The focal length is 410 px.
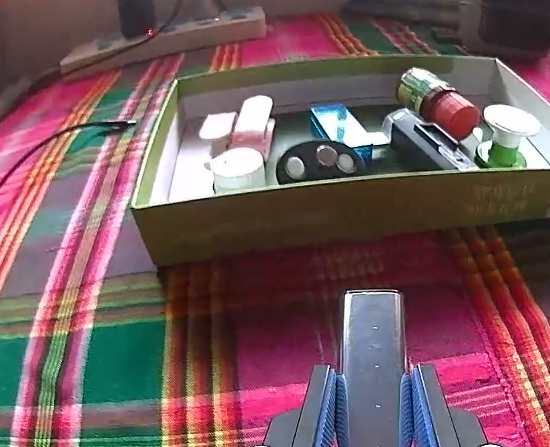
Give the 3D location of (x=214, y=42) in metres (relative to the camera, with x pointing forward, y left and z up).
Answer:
(0.444, 0.078, 0.209)

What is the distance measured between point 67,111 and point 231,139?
0.786 feet

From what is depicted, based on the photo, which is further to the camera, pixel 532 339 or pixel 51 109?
pixel 51 109

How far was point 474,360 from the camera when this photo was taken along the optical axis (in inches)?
5.31

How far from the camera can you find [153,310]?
17.2 centimetres

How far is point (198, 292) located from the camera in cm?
17.6

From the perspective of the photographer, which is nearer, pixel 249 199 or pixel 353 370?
pixel 353 370

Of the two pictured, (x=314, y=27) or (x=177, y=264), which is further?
(x=314, y=27)

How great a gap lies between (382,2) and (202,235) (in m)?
0.476

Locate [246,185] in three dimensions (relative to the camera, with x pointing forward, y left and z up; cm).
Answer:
(20.5, 1.4, 1.9)

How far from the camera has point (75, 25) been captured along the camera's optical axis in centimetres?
50.1

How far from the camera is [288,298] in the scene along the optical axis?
0.169 m

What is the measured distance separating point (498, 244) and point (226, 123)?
16.2 cm

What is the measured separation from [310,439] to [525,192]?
16.1cm

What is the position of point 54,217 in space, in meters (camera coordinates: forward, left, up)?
(0.235, 0.141, 0.007)

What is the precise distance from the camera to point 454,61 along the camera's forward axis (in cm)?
27.1

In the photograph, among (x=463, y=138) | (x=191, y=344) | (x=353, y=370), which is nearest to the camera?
(x=353, y=370)

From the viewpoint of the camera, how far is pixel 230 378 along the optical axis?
0.473 ft

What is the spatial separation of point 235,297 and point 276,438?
0.092 m

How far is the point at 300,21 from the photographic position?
50.2cm

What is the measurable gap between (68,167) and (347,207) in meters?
0.215

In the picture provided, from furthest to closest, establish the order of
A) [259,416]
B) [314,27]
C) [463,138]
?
1. [314,27]
2. [463,138]
3. [259,416]

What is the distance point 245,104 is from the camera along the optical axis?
0.247m
